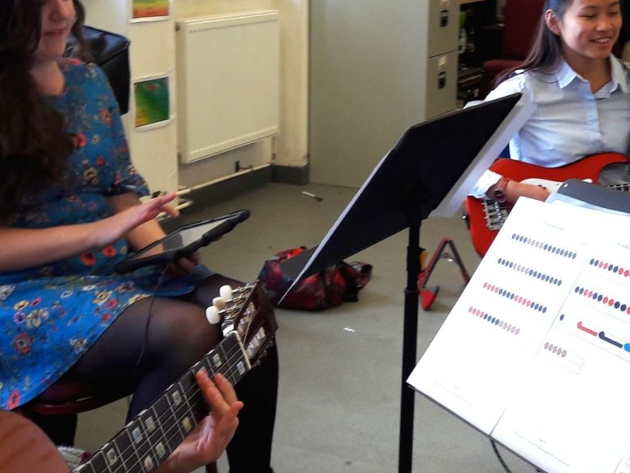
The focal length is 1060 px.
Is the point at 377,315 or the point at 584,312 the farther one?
the point at 377,315

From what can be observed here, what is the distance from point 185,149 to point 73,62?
2345 millimetres

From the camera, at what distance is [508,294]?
139 cm

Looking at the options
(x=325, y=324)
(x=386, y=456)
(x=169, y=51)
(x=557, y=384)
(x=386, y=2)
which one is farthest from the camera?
(x=386, y=2)

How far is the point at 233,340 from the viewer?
148cm

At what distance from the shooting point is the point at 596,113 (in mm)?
2687

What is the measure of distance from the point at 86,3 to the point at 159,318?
231cm

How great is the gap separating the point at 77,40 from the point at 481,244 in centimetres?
112

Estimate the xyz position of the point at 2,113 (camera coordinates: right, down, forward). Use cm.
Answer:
(-55, -21, 185)

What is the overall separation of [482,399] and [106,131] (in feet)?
3.51

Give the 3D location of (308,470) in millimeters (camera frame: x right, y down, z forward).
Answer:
(-16, 546, 2446)

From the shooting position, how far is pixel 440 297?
3.70m

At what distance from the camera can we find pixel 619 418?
1164mm

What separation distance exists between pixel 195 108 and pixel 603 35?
2185mm

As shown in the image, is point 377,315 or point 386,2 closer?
point 377,315

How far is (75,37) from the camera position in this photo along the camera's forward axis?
2.18 m

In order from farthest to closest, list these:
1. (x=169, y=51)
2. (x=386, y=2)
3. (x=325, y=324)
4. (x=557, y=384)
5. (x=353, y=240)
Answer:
(x=386, y=2)
(x=169, y=51)
(x=325, y=324)
(x=353, y=240)
(x=557, y=384)

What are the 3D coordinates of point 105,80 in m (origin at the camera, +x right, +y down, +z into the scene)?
(-0.42, -0.31, 2.16)

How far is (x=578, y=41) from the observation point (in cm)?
264

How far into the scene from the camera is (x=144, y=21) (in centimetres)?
399

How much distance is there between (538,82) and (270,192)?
2.56 m

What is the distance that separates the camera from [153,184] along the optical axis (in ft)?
13.7

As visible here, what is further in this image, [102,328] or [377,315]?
[377,315]
